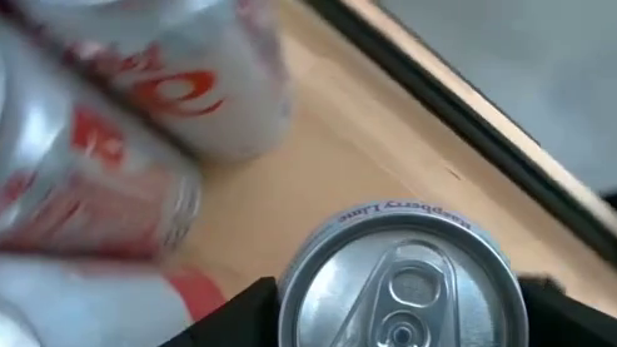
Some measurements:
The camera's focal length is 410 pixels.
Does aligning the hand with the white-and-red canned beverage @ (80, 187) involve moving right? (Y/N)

N.

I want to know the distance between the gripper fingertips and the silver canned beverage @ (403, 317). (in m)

0.020 m.

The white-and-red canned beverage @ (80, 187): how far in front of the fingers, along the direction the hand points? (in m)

0.014 m.

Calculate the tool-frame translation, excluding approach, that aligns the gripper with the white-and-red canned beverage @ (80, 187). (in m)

0.091 m to the left, then 0.026 m up.

